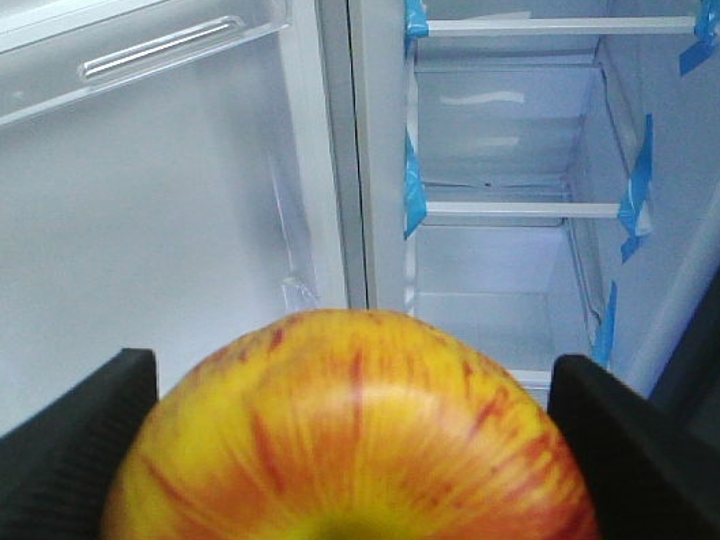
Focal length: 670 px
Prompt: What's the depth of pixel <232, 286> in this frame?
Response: 562 millimetres, roughly.

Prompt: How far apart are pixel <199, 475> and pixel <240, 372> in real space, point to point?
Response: Straight line: 14 millimetres.

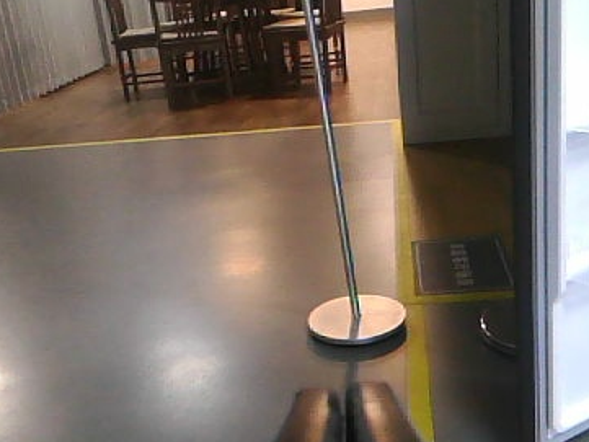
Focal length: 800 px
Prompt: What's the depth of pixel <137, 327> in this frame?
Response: 2291 millimetres, roughly.

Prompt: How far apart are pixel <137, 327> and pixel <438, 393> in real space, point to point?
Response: Straight line: 913 millimetres.

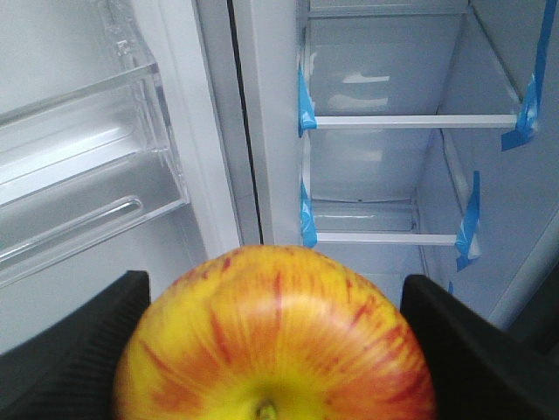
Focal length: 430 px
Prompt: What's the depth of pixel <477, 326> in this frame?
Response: 88 millimetres, roughly.

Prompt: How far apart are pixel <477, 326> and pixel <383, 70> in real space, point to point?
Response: Straight line: 855 millimetres.

